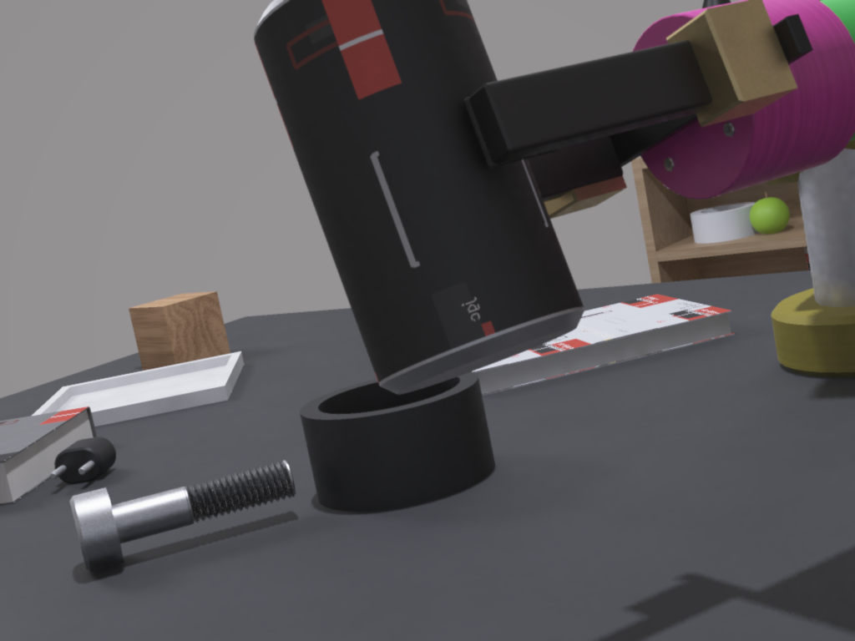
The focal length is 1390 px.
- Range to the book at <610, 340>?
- 92 cm
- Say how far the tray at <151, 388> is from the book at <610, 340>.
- 44 cm
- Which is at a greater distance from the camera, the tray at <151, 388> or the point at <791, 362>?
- the tray at <151, 388>
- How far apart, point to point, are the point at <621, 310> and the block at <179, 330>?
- 44 cm
